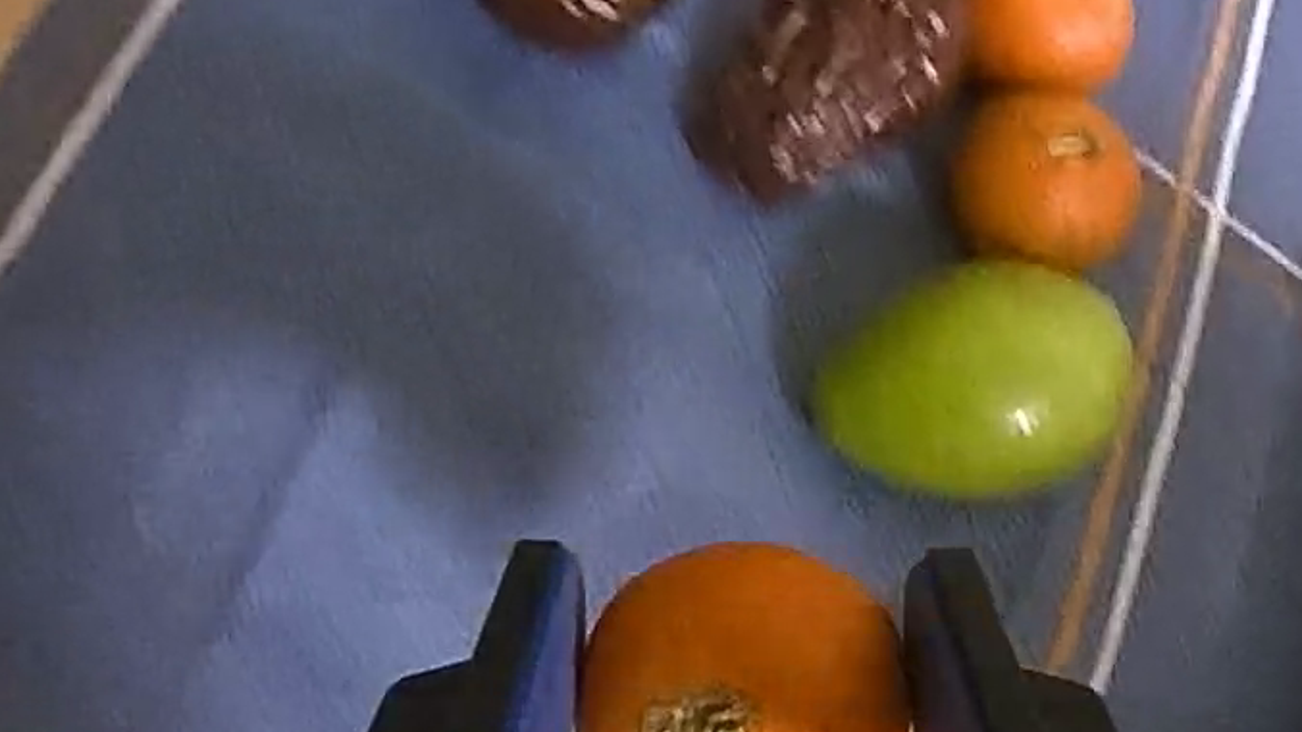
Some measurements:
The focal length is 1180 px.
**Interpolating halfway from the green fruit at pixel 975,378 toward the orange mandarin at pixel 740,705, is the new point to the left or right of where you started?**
Left.

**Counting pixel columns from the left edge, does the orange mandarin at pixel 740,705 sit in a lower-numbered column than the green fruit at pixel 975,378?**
Yes.

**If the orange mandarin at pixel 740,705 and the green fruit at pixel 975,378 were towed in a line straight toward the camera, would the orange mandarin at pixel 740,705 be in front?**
Yes.

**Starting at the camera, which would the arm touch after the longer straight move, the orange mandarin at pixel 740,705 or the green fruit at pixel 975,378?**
The green fruit.

